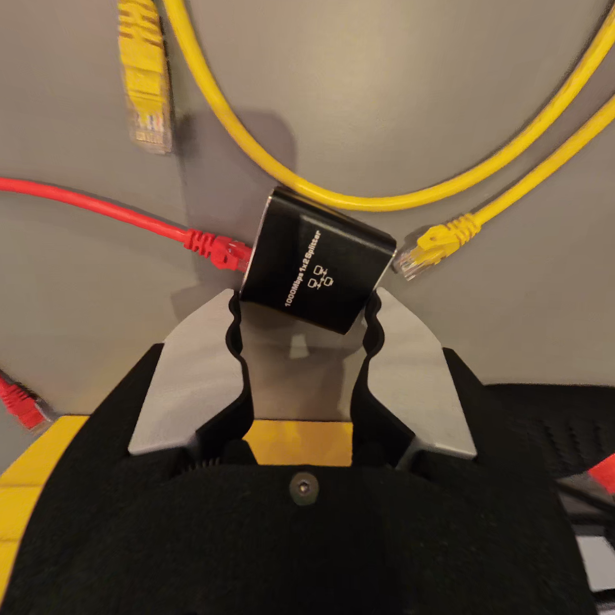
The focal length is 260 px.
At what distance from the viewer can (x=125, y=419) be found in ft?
0.21

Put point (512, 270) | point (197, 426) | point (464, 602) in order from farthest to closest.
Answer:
1. point (512, 270)
2. point (197, 426)
3. point (464, 602)

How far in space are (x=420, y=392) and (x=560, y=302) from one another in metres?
0.15

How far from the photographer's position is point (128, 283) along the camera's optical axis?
0.14 m

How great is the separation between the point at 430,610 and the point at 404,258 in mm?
118

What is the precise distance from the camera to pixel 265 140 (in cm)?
10.5

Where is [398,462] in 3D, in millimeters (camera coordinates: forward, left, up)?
(67, -24, -40)

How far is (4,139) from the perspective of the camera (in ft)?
0.33

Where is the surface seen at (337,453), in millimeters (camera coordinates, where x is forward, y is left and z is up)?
(192, -22, -109)

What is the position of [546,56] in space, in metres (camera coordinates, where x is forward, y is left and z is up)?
(0.093, -0.086, 0.091)

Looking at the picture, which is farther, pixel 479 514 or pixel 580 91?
pixel 580 91

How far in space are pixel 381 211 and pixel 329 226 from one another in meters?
0.03

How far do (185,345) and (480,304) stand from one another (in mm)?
161

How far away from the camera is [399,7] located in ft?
0.28

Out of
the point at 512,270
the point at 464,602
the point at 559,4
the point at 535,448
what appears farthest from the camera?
the point at 535,448

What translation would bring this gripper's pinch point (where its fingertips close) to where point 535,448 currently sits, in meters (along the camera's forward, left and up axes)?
(0.075, -0.195, -0.128)

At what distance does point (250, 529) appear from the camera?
0.145 feet

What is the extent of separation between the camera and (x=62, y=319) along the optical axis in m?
0.15

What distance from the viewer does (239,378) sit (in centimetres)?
7.6

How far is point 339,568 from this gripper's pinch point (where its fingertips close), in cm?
11.5

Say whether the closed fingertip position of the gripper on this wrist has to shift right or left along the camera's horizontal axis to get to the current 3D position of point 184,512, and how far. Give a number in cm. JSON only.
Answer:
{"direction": "left", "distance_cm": 2.0}

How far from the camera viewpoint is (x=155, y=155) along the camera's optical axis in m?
0.11

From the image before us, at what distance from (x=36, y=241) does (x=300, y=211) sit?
129 mm

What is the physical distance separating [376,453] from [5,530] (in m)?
0.21

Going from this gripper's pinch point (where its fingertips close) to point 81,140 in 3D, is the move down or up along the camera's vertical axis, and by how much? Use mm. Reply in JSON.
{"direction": "up", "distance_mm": 57}

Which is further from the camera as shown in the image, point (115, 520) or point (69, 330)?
point (69, 330)

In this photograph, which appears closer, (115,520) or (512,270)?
(115,520)
